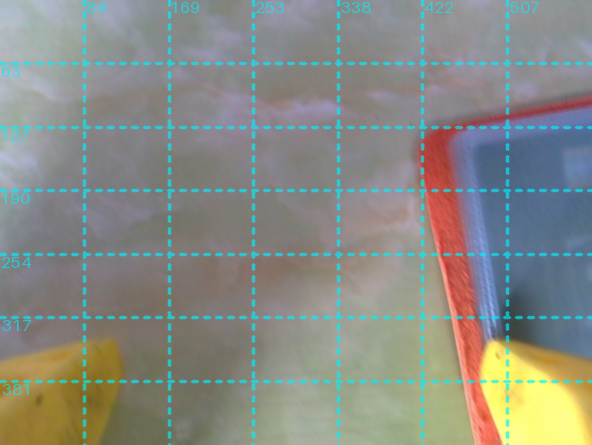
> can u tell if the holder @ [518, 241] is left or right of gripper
Right.
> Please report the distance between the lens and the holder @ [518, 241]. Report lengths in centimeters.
9.7 centimetres.
